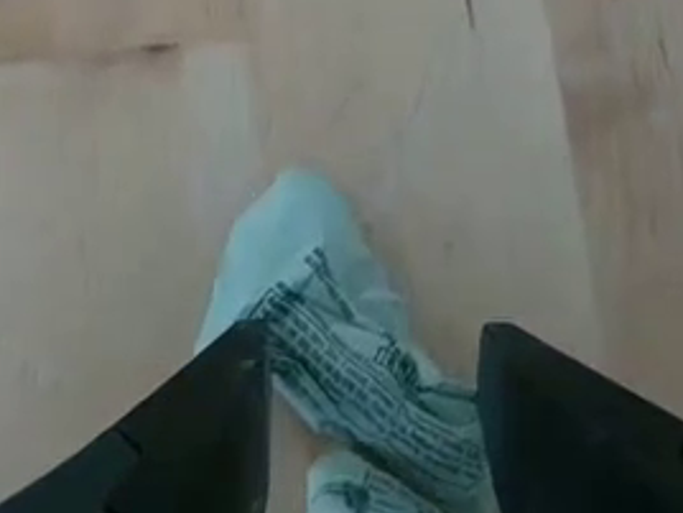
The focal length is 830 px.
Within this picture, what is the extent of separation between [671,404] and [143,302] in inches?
3.13

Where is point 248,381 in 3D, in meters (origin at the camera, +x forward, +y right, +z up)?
(0.087, -0.010, -0.013)

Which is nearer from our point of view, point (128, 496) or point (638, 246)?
point (128, 496)

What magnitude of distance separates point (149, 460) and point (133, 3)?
76mm

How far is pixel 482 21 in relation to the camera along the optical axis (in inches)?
5.02

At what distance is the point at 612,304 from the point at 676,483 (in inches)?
2.49

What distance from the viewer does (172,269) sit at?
0.385 feet

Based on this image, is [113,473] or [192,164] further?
[192,164]

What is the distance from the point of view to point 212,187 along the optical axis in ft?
0.390

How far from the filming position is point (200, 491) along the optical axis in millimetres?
65

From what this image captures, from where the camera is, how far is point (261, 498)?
3.68 inches

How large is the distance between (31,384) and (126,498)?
0.189 ft

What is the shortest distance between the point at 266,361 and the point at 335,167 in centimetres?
3.6

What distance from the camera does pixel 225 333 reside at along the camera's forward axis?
0.102 metres

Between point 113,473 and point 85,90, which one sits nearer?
point 113,473

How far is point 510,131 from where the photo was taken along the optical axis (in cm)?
12.7

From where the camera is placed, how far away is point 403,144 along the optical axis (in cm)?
12.4

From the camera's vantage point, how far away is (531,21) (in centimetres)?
12.9

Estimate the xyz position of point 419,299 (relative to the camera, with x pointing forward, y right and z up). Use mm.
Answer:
(122, 11, -6)

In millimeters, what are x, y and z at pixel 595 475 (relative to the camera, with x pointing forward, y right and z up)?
(75, 22, -19)

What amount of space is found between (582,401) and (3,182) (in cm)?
8.2
